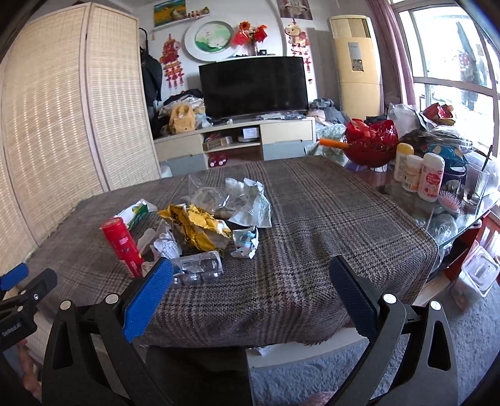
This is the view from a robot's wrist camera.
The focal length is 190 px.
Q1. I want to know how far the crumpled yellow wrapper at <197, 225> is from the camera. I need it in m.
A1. about 0.234 meters

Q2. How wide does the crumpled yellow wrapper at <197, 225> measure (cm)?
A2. about 4.8 centimeters

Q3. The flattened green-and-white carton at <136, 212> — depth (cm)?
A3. about 35.9 centimeters

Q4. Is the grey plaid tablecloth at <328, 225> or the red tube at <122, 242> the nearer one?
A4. the red tube

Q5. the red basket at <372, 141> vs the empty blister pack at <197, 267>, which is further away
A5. the red basket

